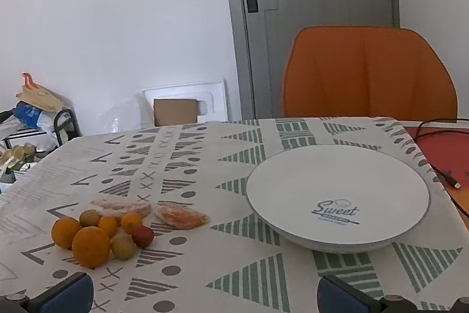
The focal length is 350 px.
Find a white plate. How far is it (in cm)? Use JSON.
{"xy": [333, 198], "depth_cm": 40.0}
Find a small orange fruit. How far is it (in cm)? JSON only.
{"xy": [92, 241], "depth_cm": 34.9}
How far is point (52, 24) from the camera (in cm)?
175.6
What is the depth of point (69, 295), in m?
0.109
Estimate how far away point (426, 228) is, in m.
0.325
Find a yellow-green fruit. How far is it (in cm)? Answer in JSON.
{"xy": [123, 247], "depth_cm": 36.1}
